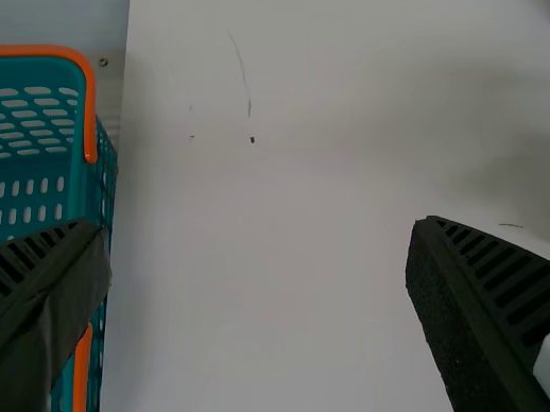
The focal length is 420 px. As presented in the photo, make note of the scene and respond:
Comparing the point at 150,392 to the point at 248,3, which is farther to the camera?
the point at 248,3

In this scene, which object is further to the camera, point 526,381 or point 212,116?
point 212,116

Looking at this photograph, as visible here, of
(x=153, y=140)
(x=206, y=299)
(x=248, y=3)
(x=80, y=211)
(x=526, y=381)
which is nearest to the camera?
(x=526, y=381)

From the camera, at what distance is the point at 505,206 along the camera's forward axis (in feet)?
1.27

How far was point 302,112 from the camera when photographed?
0.41m

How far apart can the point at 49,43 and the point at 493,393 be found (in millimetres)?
655

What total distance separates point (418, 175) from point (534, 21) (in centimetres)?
24.5

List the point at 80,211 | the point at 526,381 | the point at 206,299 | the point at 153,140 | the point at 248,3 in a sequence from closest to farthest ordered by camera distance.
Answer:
the point at 526,381, the point at 80,211, the point at 206,299, the point at 153,140, the point at 248,3

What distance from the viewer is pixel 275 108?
0.41 m

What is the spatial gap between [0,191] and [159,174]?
0.23m

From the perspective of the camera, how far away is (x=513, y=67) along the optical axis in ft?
1.42

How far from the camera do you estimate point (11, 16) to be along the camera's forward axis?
1.711ft

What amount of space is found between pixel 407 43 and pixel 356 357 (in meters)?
0.33

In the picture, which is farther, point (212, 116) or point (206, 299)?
point (212, 116)

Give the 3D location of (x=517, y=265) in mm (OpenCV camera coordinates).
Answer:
(51, 13, 86)

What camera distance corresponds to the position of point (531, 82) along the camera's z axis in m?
0.43

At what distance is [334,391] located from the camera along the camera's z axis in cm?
33.8

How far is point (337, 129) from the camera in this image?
408 mm

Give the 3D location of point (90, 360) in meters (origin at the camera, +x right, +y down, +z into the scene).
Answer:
(-0.138, 0.116, 0.317)

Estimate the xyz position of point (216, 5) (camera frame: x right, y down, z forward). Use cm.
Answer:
(-6.5, -22.2, 45.1)

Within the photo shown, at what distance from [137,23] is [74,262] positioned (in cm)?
42.1

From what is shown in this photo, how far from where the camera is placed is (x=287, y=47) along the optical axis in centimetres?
43.6

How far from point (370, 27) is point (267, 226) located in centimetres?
25.2
